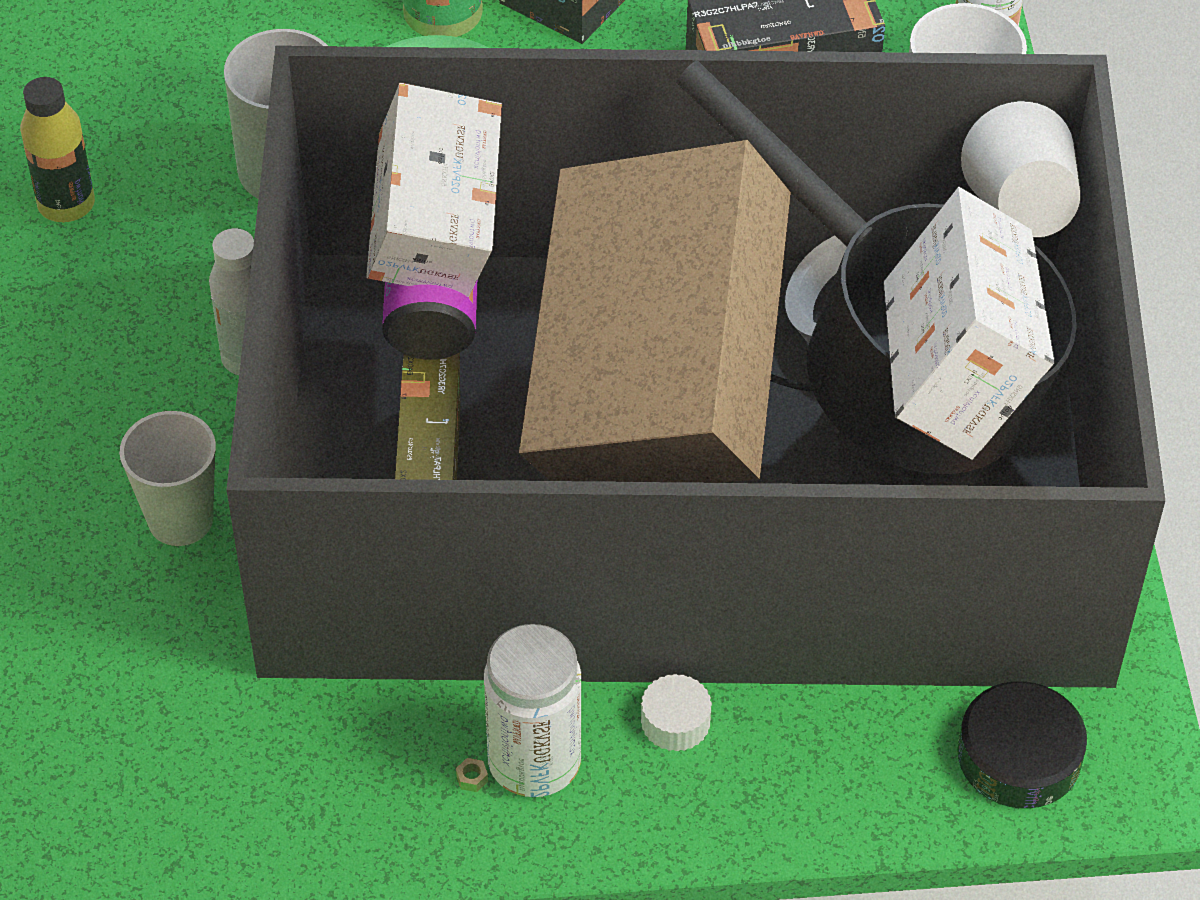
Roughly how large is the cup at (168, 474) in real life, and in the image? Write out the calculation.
Actual size ≈ 9.8 cm
Edges: (168, 411), (168, 544)
Size in pixels = 544 - 411 = 133 px
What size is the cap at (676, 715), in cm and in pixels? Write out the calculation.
Actual size ≈ 5.3 cm
Edges: (676, 674), (676, 750)
Size in pixels = 750 - 674 = 76 px
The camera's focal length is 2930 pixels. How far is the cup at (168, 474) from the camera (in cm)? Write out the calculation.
Distance from the camera = focal length * actual size / size in pixels = 2930 * 9.8 / 133 = 215.9 cm
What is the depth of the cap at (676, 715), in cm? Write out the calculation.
Distance from the camera = focal length * actual size / size in pixels = 2930 * 5.3 / 76 = 204.3 cm
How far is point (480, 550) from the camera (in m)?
1.920
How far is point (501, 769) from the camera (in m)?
1.968
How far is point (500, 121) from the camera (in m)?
2.158
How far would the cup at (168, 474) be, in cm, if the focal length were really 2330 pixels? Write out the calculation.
Distance from the camera = focal length * actual size / size in pixels = 2330 * 9.8 / 133 = 171.7 cm
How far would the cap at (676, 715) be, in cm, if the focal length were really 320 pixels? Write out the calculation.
Distance from the camera = focal length * actual size / size in pixels = 320 * 5.3 / 76 = 22.3 cm
